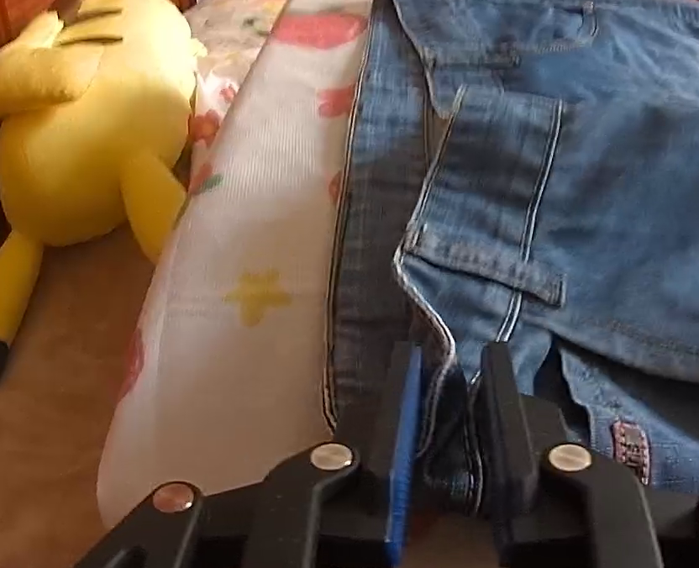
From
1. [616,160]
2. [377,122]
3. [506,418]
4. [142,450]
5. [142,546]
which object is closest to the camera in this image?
[142,546]

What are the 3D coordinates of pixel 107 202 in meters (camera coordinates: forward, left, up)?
(0.460, 0.237, 0.072)

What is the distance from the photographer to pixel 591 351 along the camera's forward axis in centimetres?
15.1

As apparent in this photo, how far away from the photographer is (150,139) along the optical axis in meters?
0.474

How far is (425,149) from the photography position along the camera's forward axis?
238mm

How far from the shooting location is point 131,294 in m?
0.474

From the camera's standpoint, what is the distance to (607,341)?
0.495 feet

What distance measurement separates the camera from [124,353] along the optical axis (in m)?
0.436

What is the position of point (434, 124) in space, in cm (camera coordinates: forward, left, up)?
(24.9, -4.1, 7.9)

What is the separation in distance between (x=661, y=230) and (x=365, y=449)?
0.505 feet

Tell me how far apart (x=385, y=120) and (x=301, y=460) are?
0.210 m

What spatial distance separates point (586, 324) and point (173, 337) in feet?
0.466

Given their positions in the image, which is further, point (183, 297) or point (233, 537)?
point (183, 297)

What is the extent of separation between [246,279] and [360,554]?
140 millimetres

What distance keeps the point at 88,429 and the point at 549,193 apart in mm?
397

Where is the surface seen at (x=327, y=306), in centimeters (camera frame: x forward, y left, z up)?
(18.6, 0.8, -0.8)

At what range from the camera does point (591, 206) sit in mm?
179

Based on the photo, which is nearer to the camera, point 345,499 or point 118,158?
point 345,499

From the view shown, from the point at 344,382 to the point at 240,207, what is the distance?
0.324 ft

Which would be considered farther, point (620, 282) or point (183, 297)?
point (183, 297)

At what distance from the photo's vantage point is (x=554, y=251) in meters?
0.173

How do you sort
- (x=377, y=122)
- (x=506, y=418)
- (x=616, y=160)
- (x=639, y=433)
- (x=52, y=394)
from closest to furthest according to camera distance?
(x=506, y=418), (x=639, y=433), (x=616, y=160), (x=377, y=122), (x=52, y=394)

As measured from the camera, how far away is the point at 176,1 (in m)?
1.090
